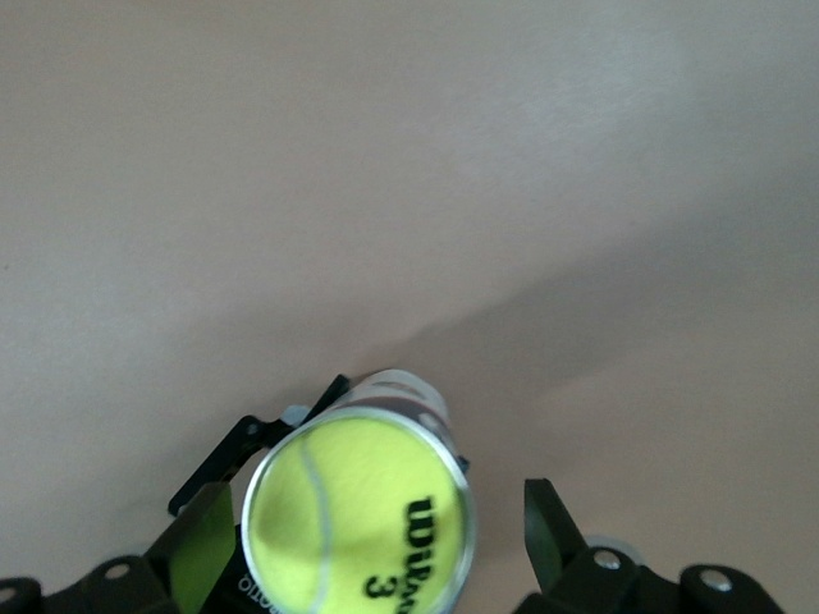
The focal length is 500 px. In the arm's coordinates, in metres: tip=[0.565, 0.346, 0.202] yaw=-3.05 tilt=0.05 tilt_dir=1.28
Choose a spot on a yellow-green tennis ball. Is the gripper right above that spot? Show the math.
Yellow-green tennis ball: pixel (353, 521)
Spot straight below the gripper: (380, 487)
Error right in the picture ~ -0.009 m
Error up in the picture ~ -0.010 m
Picture right, in the arm's axes = (cos(yaw), sin(yaw)) = (cos(-3.05), sin(-3.05)) = (-0.996, -0.091)
Picture up, in the arm's axes = (-sin(yaw), cos(yaw)) = (0.091, -0.996)
Move = error right * picture right + error up * picture up = -0.009 * (-0.996, -0.091) + (-0.010) * (0.091, -0.996) = (0.008, 0.011) m
Target = tip + move = (0.565, 0.346) + (0.008, 0.011) = (0.573, 0.357) m
Length of the move = sqrt(0.008**2 + 0.011**2) = 0.014 m
Lined up (within 0.02 m)? 0.014 < 0.02, so yes
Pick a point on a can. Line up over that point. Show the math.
Can: pixel (413, 415)
Spot straight below the gripper: (380, 487)
Error right in the picture ~ 0.012 m
Error up in the picture ~ 0.016 m
Picture right, in the arm's axes = (cos(yaw), sin(yaw)) = (cos(-3.05), sin(-3.05)) = (-0.996, -0.091)
Picture up, in the arm's axes = (-sin(yaw), cos(yaw)) = (0.091, -0.996)
Move = error right * picture right + error up * picture up = 0.012 * (-0.996, -0.091) + 0.016 * (0.091, -0.996) = (-0.010, -0.017) m
Target = tip + move = (0.565, 0.346) + (-0.010, -0.017) = (0.555, 0.329) m
Length of the move = sqrt((-0.010)**2 + (-0.017)**2) = 0.01972 m
Already lined up (within 0.02 m)? 0.01972 < 0.02, so yes
